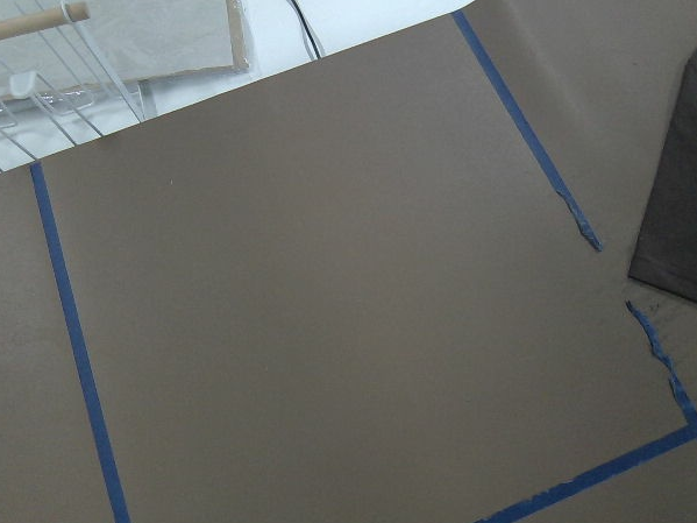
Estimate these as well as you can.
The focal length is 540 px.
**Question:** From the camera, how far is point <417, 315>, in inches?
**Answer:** Somewhere near 16.5 inches.

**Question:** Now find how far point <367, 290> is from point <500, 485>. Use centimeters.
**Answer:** Straight line: 17.0 centimeters.

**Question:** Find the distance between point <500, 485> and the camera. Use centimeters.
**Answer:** It's roughly 38.1 centimeters from the lens.

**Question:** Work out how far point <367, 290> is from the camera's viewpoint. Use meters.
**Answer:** Depth: 0.427 meters.

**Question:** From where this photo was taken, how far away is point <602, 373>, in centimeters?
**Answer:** It's roughly 40.3 centimeters from the lens.

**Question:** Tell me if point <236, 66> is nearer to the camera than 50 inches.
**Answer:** Yep.

